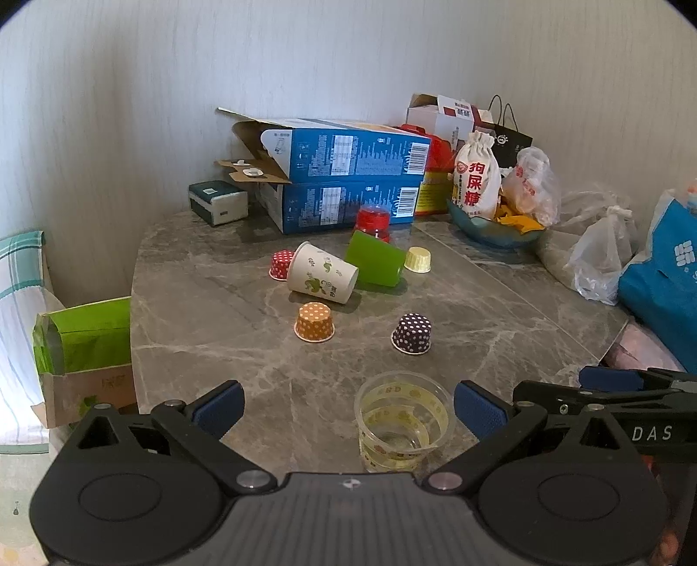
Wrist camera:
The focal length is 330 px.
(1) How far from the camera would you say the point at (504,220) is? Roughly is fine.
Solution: 59 centimeters
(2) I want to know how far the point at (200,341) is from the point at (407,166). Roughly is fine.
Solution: 53 centimeters
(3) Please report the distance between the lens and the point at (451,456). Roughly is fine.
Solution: 27 centimeters
